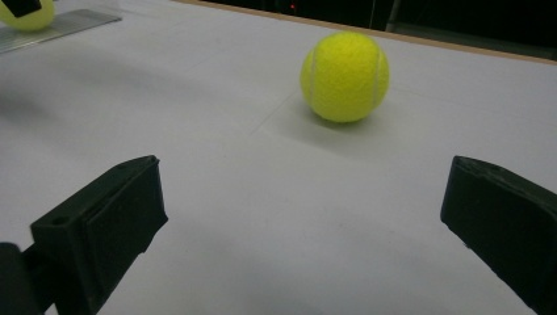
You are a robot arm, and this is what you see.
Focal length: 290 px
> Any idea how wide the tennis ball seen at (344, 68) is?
around 0.061 metres
